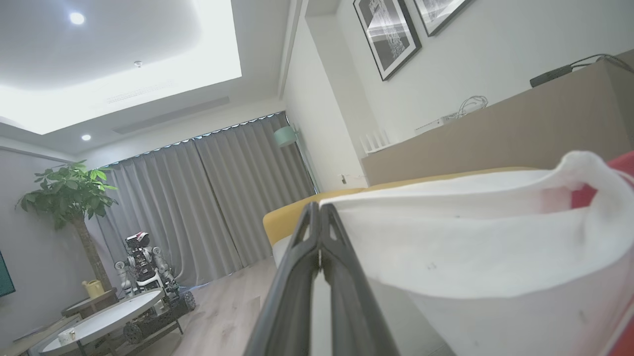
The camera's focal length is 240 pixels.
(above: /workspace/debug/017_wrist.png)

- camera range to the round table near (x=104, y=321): 1.6 metres
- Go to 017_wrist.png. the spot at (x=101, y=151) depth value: 3.3 metres
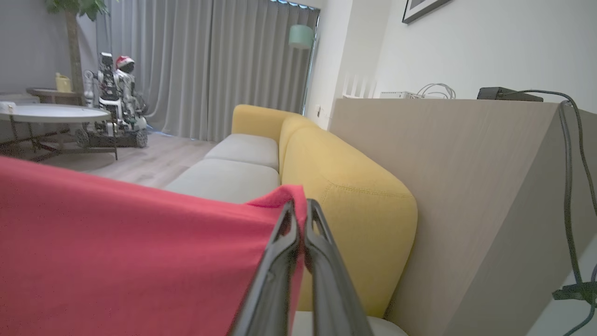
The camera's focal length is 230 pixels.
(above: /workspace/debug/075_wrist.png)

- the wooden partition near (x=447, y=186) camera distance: 0.5 metres
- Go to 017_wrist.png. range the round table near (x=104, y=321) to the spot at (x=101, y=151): 2.7 metres
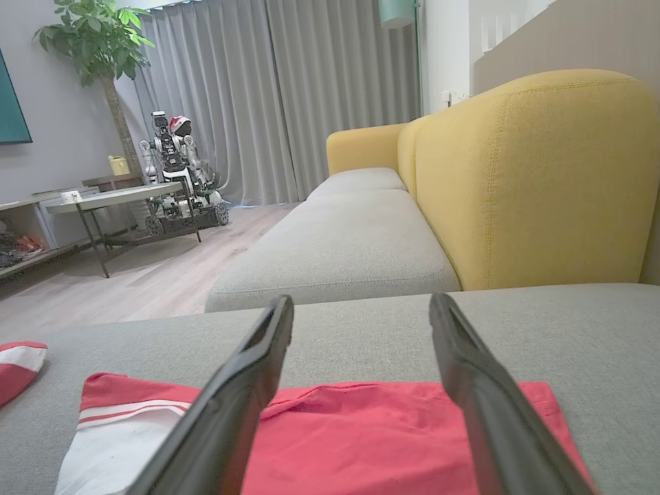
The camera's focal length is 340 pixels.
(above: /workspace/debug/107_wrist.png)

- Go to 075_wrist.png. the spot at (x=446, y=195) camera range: 0.5 metres
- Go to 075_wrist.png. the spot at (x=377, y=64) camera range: 1.7 metres
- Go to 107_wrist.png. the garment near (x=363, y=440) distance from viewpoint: 0.2 metres
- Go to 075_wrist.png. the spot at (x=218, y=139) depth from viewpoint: 3.7 metres
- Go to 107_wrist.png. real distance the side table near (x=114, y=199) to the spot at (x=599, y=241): 2.3 metres
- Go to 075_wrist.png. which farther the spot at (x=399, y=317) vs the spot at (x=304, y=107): the spot at (x=304, y=107)
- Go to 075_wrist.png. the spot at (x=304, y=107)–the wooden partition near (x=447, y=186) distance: 3.1 metres
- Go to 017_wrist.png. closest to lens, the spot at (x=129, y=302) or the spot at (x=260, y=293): the spot at (x=129, y=302)
